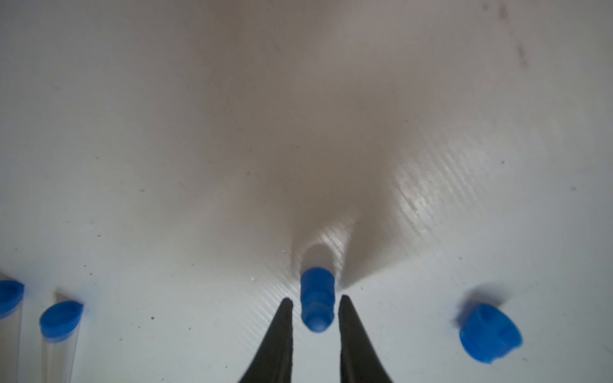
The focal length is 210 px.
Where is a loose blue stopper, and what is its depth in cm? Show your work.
Location: (317, 291)
Opposite edges: (300, 299), (335, 300)
Apparent size = sqrt((335 - 300)^2 + (300 - 299)^2) = 35 px
Physical size: about 1.5 cm
Distance from the camera = focal length * physical size / apparent size = 210 * 1.5 / 35 = 9.0 cm
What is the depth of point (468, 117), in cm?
7.2
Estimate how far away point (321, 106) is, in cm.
7.8
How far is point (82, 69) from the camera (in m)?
0.083
